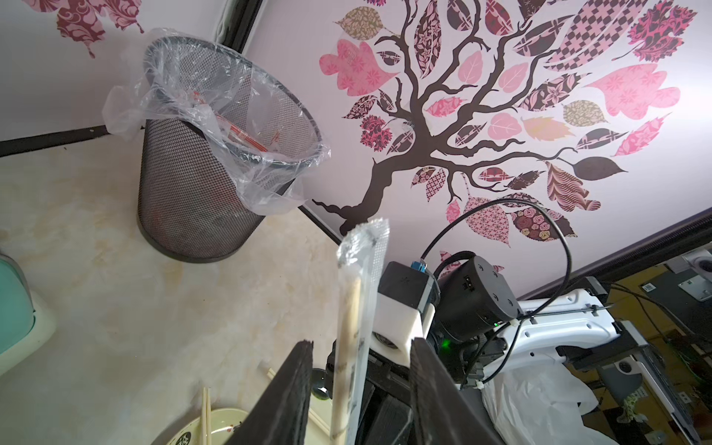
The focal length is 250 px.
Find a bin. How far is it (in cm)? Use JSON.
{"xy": [185, 207], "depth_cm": 35.9}
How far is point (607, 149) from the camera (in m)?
0.527
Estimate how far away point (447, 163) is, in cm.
62.7
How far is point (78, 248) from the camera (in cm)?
35.2
